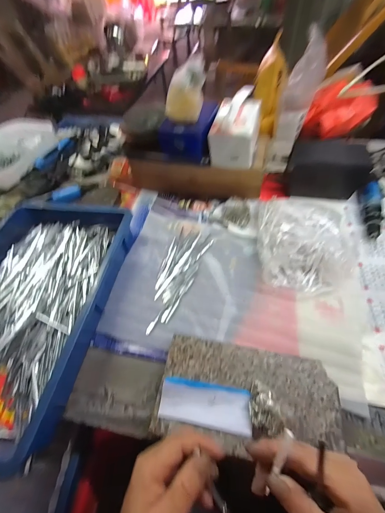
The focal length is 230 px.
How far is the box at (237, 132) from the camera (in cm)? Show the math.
Edge pixels: (244, 86), (235, 169)
True span across the view ≈ 18.0 cm
Span in pixels = √((244 − 235)² + (169 − 86)²) = 83 px
Distance from the camera = focal length × true span ÷ span in pixels = 230 × 18.0 ÷ 83 = 49.9 cm
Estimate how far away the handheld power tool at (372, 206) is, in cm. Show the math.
Edge pixels: (370, 180), (370, 239)
True span across the view ≈ 13.4 cm
Span in pixels = 239 − 180 = 59 px
Distance from the camera = focal length × true span ÷ span in pixels = 230 × 13.4 ÷ 59 = 52.2 cm
